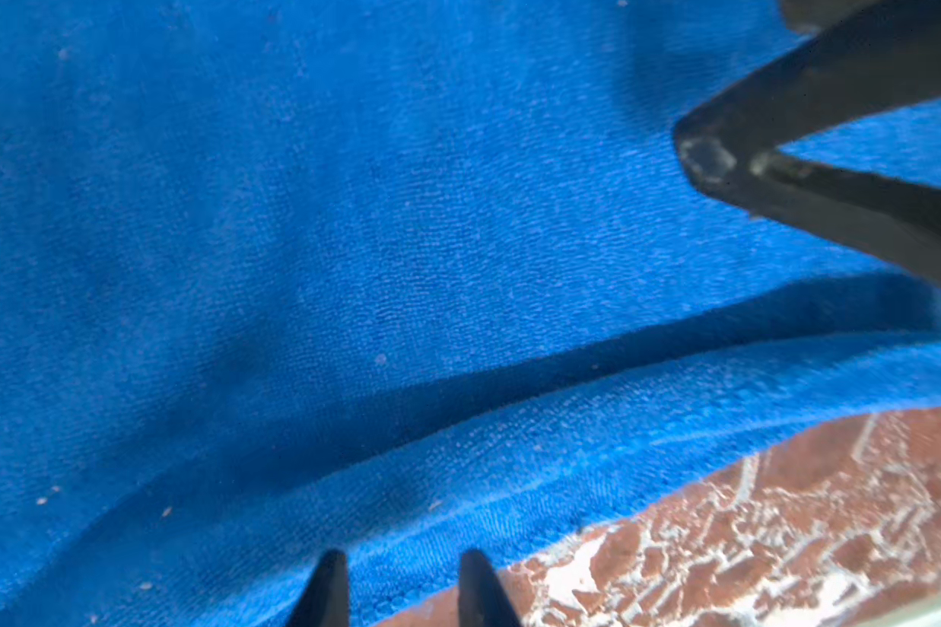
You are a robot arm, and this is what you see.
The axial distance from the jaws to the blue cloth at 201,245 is 35 millimeters.
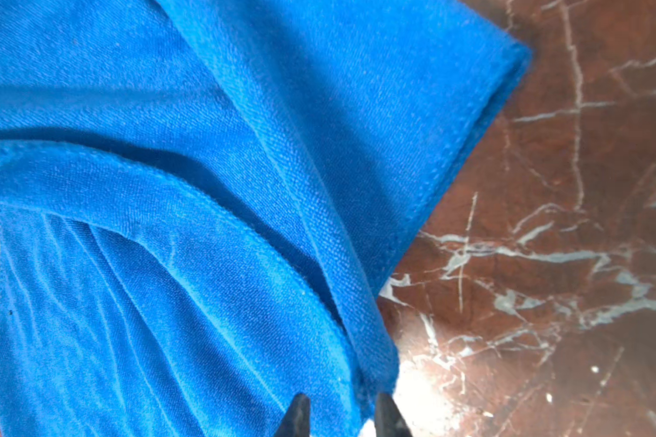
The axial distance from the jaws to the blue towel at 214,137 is 68 millimeters.
